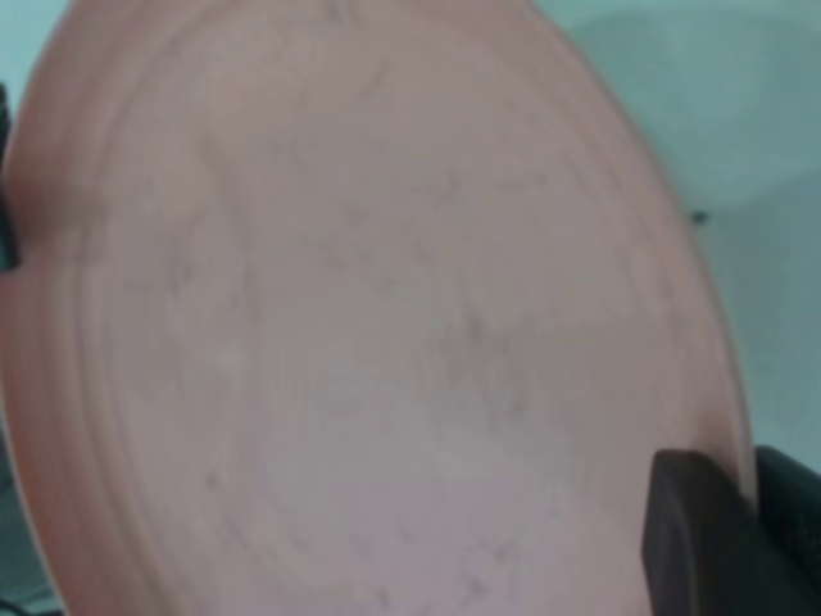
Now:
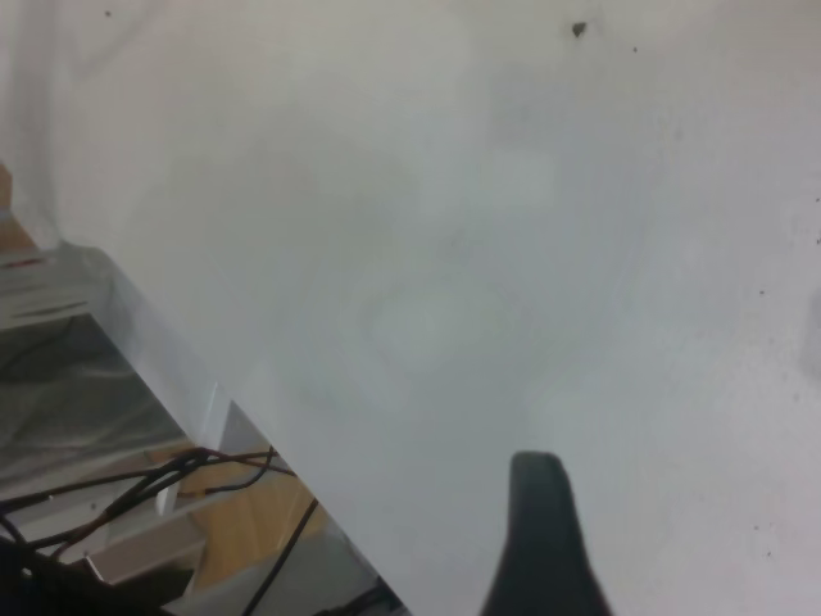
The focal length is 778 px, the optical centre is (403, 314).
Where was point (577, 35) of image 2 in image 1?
[701, 220]
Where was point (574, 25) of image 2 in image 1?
[692, 214]
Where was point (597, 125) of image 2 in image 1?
[717, 309]
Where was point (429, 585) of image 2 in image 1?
out of view
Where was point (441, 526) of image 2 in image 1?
out of view
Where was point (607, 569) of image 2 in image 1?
out of view
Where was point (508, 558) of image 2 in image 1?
on the gripper
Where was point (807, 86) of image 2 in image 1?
out of view
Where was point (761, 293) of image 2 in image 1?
out of view
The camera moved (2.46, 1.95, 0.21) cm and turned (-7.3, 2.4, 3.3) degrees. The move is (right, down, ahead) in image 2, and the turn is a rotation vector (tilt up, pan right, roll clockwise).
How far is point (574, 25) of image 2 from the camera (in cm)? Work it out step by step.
Same point in image 1: (692, 214)
Lens distortion: small
Corrected for the turn = (692, 214) rotated by (7.3, -2.4, -3.3) degrees = (653, 97)
Disparity in x = 653 - 574 = 79 px
Pixels from centre = 653 - 403 = 250 px
Depth = (focal length · move right - pixels from centre · move ahead) / disparity = (778 · 2.46 - 250 · 0.21) / 79 = (1913.88 - 52.5) / 79 = 1861.38 / 79 = 23.6 cm
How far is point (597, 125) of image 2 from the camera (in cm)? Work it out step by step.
Same point in image 1: (717, 309)
Lens distortion: small
Corrected for the turn = (717, 309) rotated by (7.3, -2.4, -3.3) degrees = (679, 193)
Disparity in x = 679 - 597 = 82 px
Pixels from centre = 679 - 403 = 276 px
Depth = (focal length · move right - pixels from centre · move ahead) / disparity = (778 · 2.46 - 276 · 0.21) / 82 = (1913.88 - 57.96) / 82 = 1855.92 / 82 = 22.6 cm
